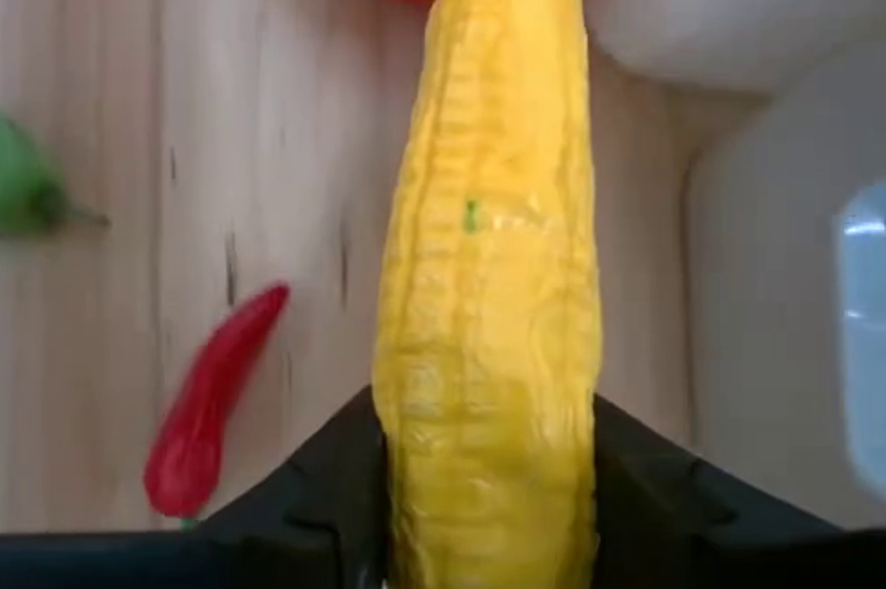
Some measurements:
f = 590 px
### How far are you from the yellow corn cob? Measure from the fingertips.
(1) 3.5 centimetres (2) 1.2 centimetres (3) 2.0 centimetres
1

